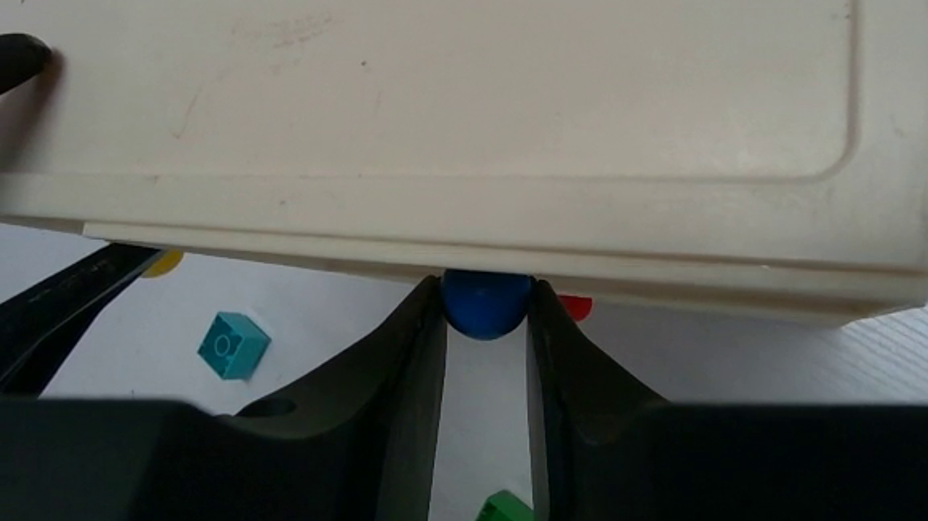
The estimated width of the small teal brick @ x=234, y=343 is 4.0 cm.
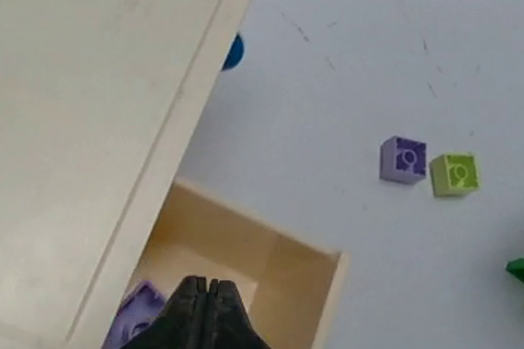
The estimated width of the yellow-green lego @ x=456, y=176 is 4.0 cm.
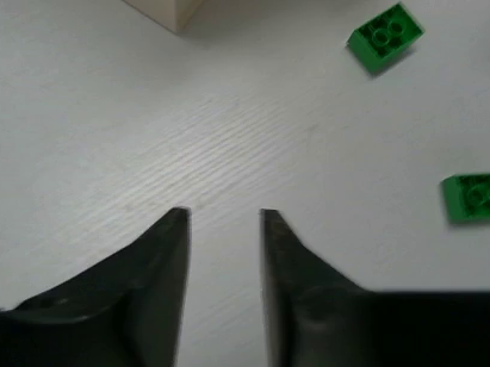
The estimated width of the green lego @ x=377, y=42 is 3.4 cm.
